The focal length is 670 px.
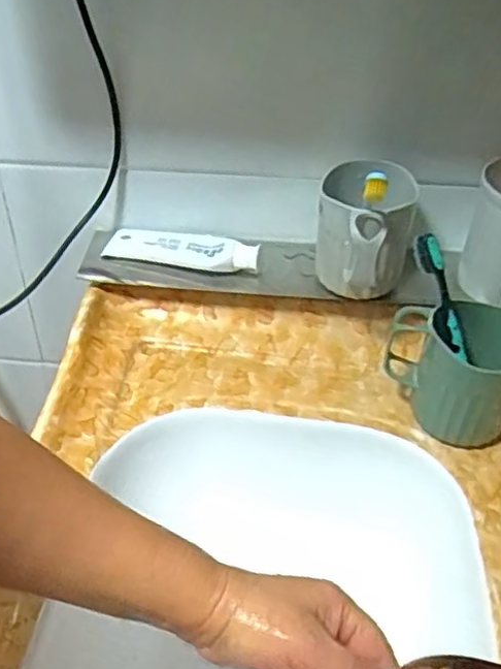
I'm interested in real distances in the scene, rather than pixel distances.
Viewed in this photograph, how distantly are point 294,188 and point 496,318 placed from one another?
23.8 cm

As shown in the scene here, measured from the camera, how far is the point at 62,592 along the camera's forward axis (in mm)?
360

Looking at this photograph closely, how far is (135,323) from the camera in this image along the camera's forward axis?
70.0 cm

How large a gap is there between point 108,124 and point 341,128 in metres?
0.236

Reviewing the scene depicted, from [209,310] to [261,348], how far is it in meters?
0.068

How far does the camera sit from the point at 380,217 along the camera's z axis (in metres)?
0.591

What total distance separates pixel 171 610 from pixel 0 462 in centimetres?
12.5

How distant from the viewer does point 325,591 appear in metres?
0.397

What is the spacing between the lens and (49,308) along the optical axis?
78.6cm

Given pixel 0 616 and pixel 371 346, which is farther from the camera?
pixel 371 346

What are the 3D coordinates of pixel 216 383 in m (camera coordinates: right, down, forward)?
(-0.037, 0.049, 0.681)

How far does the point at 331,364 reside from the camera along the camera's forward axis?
695 millimetres

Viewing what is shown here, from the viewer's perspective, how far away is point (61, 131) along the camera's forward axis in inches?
25.89

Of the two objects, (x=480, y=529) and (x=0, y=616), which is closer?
(x=0, y=616)

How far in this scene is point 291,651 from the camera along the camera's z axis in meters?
0.364

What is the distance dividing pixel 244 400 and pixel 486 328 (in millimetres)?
229

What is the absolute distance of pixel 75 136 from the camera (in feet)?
2.169

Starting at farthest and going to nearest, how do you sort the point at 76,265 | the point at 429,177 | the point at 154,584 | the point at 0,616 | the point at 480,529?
the point at 76,265 → the point at 429,177 → the point at 480,529 → the point at 0,616 → the point at 154,584

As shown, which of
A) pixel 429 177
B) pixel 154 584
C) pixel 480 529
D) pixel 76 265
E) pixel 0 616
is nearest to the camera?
pixel 154 584

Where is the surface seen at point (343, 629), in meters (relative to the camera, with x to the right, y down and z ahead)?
(0.049, 0.163, 0.387)

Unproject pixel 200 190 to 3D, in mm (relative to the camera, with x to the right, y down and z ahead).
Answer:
(-56, -155, 709)

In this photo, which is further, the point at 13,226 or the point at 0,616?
the point at 13,226
